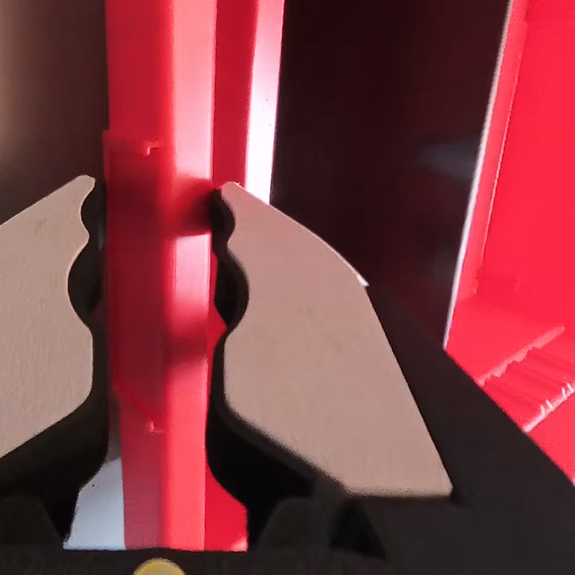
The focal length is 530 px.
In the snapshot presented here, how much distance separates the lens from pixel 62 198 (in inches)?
4.20

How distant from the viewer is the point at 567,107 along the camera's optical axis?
323mm

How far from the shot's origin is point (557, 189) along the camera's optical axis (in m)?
0.338

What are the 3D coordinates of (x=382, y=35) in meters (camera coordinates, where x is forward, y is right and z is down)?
(0.159, 0.027, -0.075)

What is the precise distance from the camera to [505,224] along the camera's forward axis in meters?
0.360

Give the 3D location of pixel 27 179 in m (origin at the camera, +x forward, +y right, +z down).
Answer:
(0.142, -0.076, -0.032)

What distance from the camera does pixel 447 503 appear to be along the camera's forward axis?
0.071 meters

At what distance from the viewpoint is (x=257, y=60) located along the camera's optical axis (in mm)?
170

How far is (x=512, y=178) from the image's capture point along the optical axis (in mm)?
351

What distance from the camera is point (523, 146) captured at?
0.342 m

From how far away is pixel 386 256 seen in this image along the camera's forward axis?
0.179 meters

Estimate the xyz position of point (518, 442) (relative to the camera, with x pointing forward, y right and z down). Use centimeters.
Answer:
(8.0, 2.8, 1.9)
